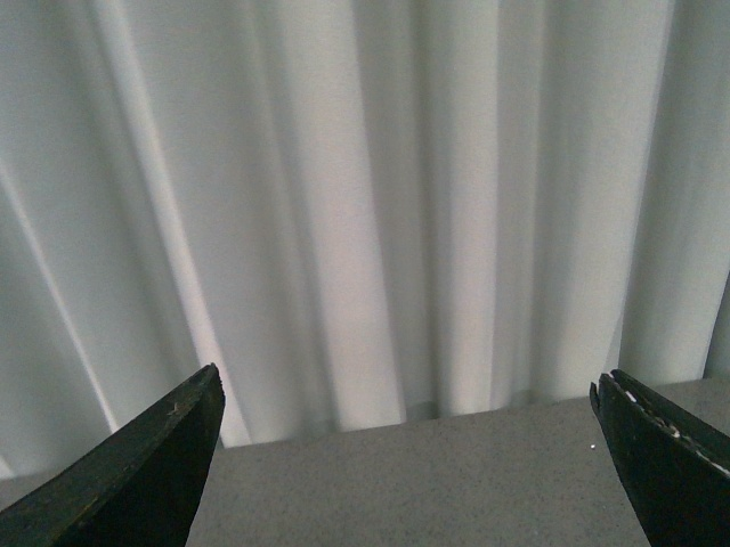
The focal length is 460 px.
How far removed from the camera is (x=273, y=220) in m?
0.516

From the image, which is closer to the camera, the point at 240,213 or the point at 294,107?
the point at 294,107

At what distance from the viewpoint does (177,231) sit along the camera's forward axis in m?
0.470

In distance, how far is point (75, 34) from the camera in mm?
418

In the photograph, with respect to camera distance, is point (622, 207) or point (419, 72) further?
point (622, 207)

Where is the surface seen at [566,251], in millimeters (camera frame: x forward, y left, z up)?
(560, -249, 34)

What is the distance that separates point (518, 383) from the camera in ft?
2.108

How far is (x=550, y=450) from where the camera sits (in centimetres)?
53.6

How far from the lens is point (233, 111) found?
0.448m

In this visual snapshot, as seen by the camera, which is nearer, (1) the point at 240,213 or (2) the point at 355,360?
(1) the point at 240,213

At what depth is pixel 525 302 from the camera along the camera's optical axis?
594 mm

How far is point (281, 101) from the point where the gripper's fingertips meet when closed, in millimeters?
413

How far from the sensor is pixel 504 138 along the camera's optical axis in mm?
478

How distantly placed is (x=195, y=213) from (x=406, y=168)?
0.760ft

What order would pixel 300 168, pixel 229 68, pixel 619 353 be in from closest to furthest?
pixel 229 68 < pixel 300 168 < pixel 619 353

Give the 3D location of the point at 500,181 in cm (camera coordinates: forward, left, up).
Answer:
(49.5, -14.7, 10.6)

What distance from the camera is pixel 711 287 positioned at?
0.557 m

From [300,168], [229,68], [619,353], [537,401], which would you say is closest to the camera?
[229,68]

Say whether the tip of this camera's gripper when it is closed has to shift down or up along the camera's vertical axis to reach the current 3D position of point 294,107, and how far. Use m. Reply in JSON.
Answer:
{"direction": "up", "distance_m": 0.192}

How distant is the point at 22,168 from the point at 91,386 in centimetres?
25.5

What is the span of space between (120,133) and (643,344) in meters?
0.705

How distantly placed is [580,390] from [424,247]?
12.43 inches

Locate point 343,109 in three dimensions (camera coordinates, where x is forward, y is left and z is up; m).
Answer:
(0.442, 0.021, 0.165)

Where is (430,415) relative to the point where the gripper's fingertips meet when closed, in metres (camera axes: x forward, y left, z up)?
(0.553, -0.086, -0.174)

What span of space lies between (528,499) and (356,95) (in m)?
0.452

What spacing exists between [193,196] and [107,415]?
30.4 centimetres

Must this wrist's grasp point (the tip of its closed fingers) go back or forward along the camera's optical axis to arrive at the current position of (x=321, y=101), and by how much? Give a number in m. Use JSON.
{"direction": "forward", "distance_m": 0.339}
